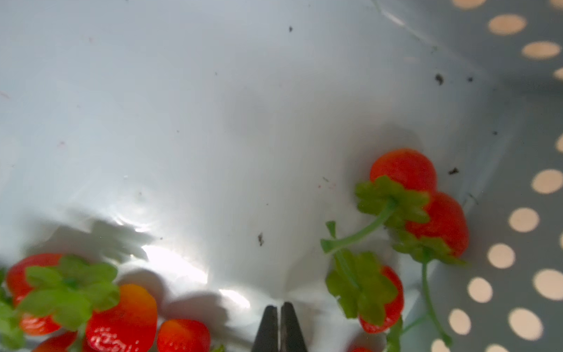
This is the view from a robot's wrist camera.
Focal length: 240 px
distance from camera to pixel 514,123 in m? Digits only.
0.106
Please determine how far apart pixel 36,63 and pixel 320,37 are. (Unit: m) Digits only.
0.097
From this vantage point, how far off is pixel 351,197 in m? Digits only.
0.102
